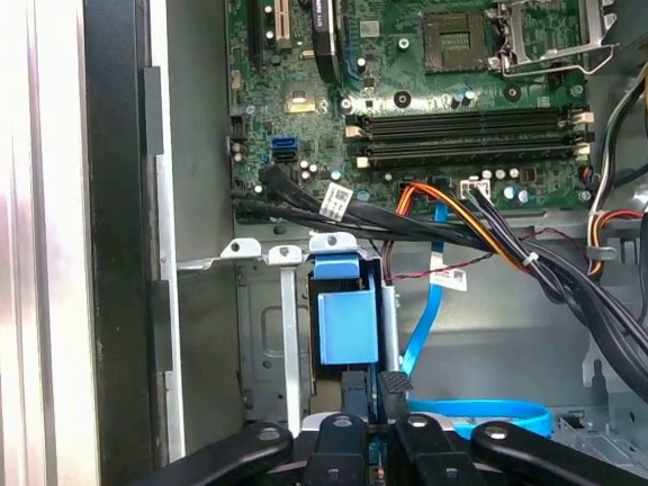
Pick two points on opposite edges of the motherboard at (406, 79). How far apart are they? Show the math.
True span: about 24.3 cm
Edges: (228, 79), (585, 79)
Span in the image = 585 - 228 = 357 px
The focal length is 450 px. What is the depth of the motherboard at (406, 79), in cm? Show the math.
Depth = focal length * true span / span in the image = 450 * 24.3 / 357 = 30.6 cm
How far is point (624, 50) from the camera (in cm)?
27.3
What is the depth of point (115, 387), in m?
0.149
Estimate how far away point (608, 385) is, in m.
0.254
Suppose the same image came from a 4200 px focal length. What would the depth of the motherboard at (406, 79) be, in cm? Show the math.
Depth = focal length * true span / span in the image = 4200 * 24.3 / 357 = 285.9 cm
